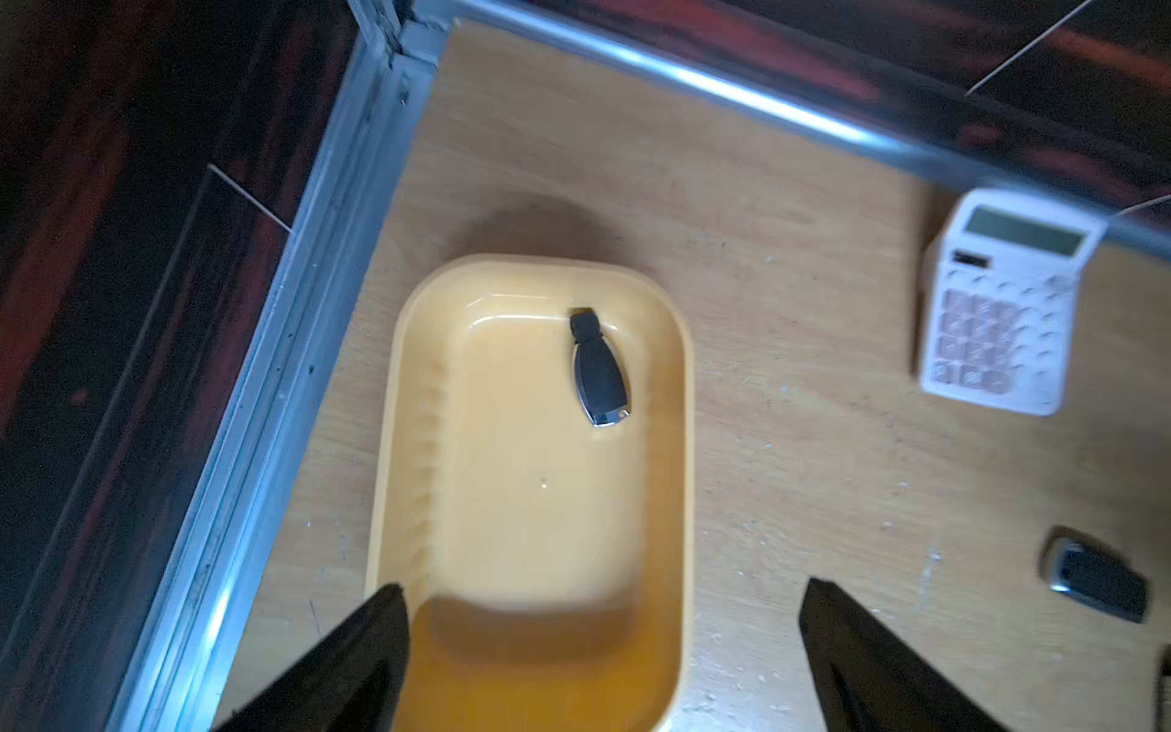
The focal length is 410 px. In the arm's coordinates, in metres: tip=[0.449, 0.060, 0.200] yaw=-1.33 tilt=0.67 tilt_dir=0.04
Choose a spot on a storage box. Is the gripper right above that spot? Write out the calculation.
Storage box: at (538, 533)
Spot straight below the gripper: (556, 503)
Error right in the image ≈ -0.011 m
Error up in the image ≈ -0.017 m
Image right, in the arm's axes = (cos(yaw), sin(yaw)) = (cos(-1.33), sin(-1.33)) = (0.238, -0.971)
Image up, in the arm's axes = (-sin(yaw), cos(yaw)) = (0.971, 0.238)
Move = error right · image right + error up · image up = -0.011 · (0.238, -0.971) + (-0.017) · (0.971, 0.238) = (-0.019, 0.007) m
Target = tip + move = (0.449, 0.060) + (-0.019, 0.007) = (0.430, 0.067) m
Length of the move = √((-0.019)² + 0.007²) = 0.02025 m
Lined up (within 0.02 m)? 0.02025 ≥ 0.02, so no
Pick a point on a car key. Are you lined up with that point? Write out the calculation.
Car key: at (596, 369)
Spot straight below the gripper: (556, 503)
Error right in the image ≈ 0.025 m
Error up in the image ≈ 0.085 m
Image right, in the arm's axes = (cos(yaw), sin(yaw)) = (cos(-1.33), sin(-1.33)) = (0.238, -0.971)
Image up, in the arm's axes = (-sin(yaw), cos(yaw)) = (0.971, 0.238)
Move = error right · image right + error up · image up = 0.025 · (0.238, -0.971) + 0.085 · (0.971, 0.238) = (0.088, -0.004) m
Target = tip + move = (0.449, 0.060) + (0.088, -0.004) = (0.537, 0.056) m
Length of the move = √(0.088² + (-0.004)²) = 0.088 m
Lined up (within 0.02 m)? 0.088 ≥ 0.02, so no
